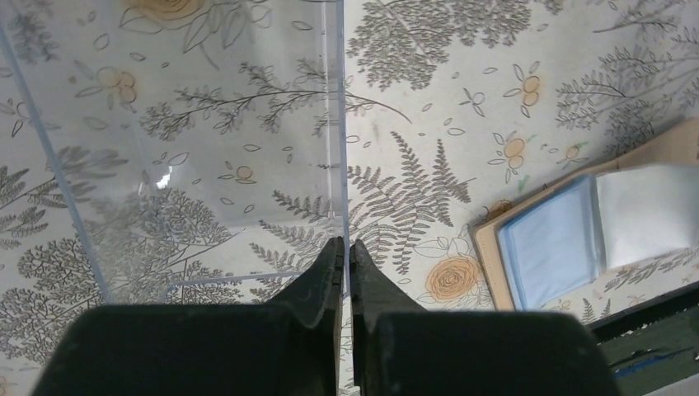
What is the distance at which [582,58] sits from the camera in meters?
0.193

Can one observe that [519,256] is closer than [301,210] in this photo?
No

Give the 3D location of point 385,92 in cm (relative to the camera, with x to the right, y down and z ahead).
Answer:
(1.7, -5.6, 18.1)

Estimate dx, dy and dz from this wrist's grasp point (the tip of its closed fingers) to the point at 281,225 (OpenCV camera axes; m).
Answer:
(-0.038, -0.005, 0.055)

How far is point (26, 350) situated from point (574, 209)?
35.0cm

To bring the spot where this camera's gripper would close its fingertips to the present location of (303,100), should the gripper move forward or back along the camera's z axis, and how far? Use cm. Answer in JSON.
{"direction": "forward", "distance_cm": 2.5}

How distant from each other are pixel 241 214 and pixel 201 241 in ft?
0.091

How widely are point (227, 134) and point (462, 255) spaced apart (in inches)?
6.61

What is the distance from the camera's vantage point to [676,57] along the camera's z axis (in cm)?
20.4

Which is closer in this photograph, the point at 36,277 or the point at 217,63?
the point at 217,63

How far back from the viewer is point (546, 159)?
219 mm

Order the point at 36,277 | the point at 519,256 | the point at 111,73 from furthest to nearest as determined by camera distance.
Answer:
the point at 519,256
the point at 36,277
the point at 111,73

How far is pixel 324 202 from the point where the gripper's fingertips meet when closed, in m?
0.058

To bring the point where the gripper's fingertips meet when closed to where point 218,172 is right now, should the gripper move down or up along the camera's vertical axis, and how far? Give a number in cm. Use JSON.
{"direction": "up", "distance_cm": 3.4}

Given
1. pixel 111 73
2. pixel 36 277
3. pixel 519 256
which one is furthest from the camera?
pixel 519 256

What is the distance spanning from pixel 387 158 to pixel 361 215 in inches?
1.49

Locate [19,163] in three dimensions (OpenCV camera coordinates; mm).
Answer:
(-154, -18, 163)

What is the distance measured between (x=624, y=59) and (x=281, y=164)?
20.1cm

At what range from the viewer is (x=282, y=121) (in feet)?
0.582

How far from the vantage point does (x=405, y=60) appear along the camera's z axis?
175mm

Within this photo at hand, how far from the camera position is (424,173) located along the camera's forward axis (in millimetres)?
207

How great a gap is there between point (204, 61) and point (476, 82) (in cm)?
13.6

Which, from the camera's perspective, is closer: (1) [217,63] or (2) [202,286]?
(1) [217,63]

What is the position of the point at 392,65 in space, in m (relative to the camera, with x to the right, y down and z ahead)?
(0.021, -0.067, 0.175)

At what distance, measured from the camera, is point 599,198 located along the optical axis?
22.8 cm

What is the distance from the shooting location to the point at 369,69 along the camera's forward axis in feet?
0.571

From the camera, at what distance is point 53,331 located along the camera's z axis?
0.207 meters
